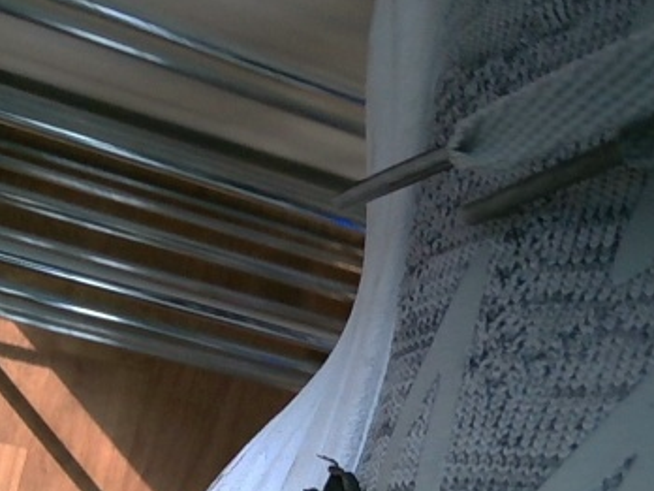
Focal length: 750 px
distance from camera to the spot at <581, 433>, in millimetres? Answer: Maybe 72 millimetres.
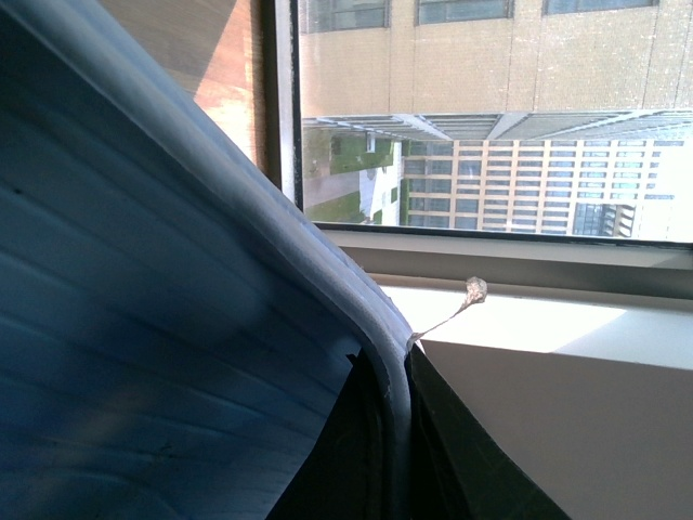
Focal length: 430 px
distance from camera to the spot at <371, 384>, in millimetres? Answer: Maybe 79 millimetres.
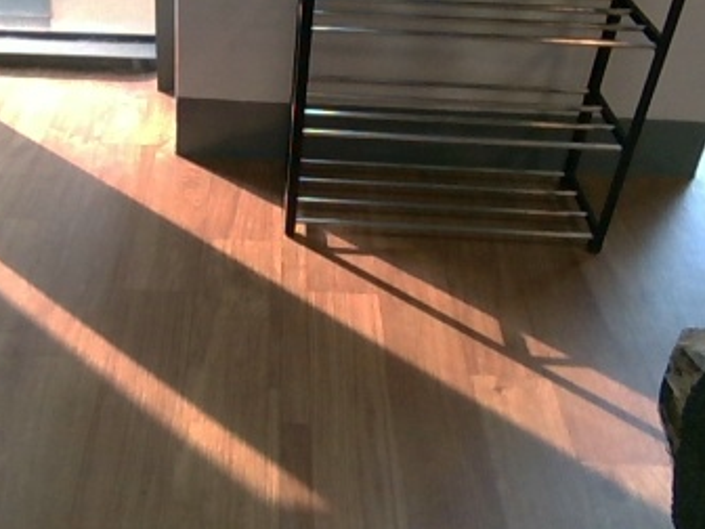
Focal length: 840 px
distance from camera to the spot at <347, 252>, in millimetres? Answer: Maybe 1204 millimetres.
